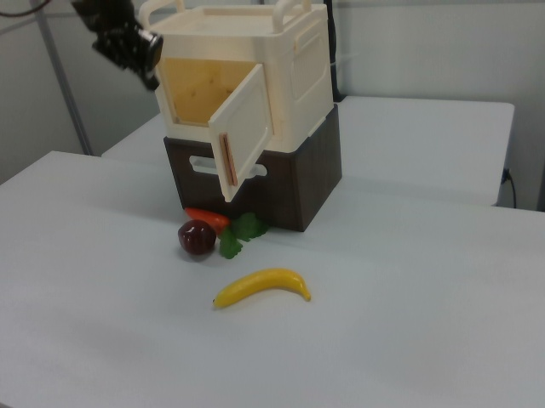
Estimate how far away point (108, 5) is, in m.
0.696
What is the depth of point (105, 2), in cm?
69.3
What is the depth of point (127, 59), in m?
0.786
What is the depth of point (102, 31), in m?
0.720
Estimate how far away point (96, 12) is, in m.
0.697
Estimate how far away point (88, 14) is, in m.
0.703
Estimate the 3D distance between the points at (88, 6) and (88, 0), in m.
0.024
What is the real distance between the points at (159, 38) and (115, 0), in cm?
7.8
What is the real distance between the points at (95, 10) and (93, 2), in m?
0.011
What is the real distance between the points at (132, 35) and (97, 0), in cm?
6.6
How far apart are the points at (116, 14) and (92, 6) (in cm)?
3.2
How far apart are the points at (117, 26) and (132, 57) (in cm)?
6.0
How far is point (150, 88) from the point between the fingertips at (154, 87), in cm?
1.3
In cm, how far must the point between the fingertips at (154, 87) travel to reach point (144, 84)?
1.9
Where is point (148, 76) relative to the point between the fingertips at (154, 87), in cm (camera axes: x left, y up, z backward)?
0.3, 1.0, 2.8
